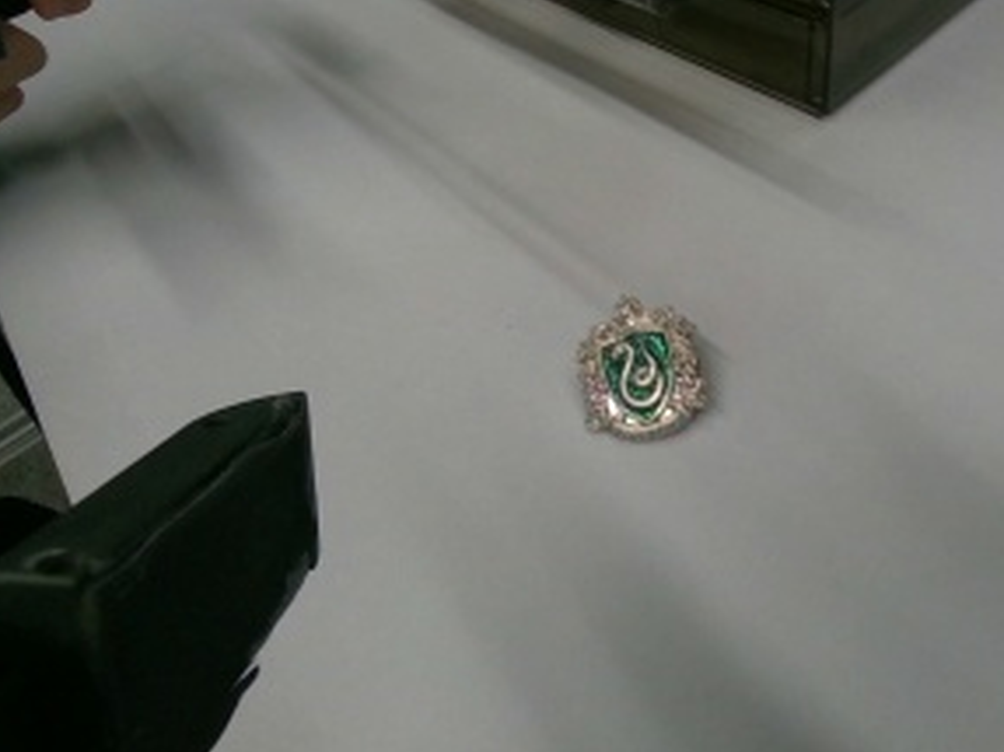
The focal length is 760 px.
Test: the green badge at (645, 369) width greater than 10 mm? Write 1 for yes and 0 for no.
1

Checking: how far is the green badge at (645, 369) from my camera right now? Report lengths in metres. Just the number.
0.200

